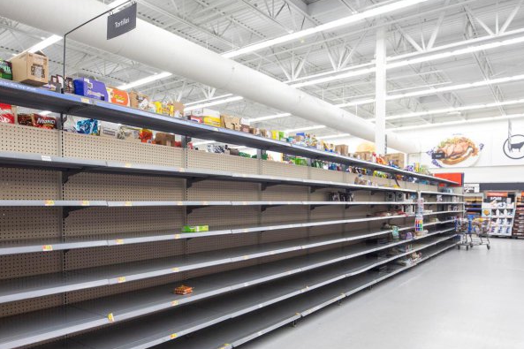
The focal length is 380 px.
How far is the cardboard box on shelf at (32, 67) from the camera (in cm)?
222.5
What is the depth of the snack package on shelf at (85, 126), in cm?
300.6
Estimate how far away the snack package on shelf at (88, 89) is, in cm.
257.0
